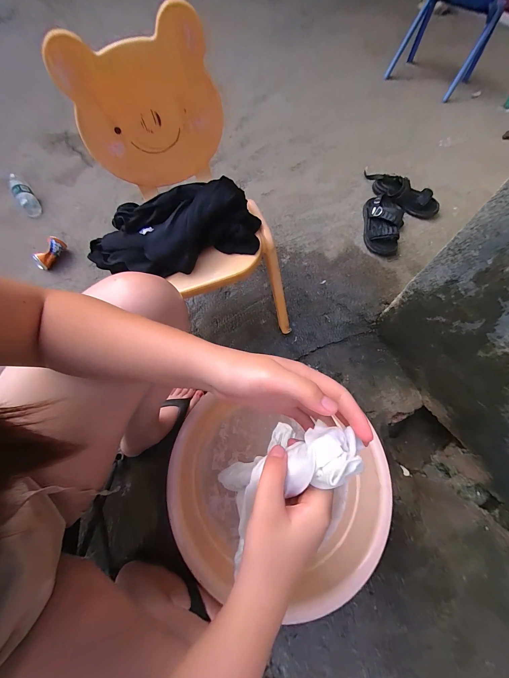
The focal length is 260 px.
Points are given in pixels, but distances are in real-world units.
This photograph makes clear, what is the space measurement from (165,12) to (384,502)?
3.086 ft

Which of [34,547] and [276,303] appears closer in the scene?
[34,547]

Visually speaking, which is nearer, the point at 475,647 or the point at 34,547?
the point at 34,547

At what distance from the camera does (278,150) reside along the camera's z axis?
0.974 m

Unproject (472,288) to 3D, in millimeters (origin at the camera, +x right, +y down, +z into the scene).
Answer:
(423, -97, 507)

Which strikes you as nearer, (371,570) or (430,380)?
(371,570)

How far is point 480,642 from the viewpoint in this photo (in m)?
0.518

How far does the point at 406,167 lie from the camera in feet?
3.003

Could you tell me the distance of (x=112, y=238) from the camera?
1.730 feet

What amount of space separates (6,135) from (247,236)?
1.234 metres

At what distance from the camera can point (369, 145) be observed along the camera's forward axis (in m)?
0.937

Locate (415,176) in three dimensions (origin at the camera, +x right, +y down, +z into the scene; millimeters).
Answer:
(566, -574, 922)

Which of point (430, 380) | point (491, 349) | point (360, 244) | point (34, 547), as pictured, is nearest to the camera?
point (34, 547)

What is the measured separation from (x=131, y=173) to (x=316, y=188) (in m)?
0.632

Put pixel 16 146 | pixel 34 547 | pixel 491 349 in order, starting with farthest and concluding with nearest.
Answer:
pixel 16 146 → pixel 491 349 → pixel 34 547

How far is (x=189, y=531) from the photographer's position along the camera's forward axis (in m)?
0.491

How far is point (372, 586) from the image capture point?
566mm

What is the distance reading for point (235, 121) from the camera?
1.012 metres

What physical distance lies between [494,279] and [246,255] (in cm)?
45.9

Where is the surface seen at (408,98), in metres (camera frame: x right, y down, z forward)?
(0.629, -0.978, 1.066)

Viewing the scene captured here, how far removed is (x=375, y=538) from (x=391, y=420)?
34.3 cm

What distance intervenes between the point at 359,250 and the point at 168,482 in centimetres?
82.5

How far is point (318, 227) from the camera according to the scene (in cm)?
88.2
